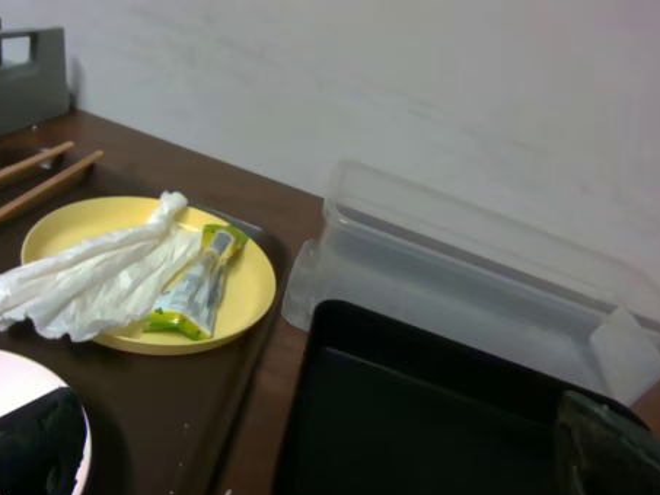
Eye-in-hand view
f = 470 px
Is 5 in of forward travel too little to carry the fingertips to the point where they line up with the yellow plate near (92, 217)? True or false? True.
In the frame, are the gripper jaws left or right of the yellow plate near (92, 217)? Right.
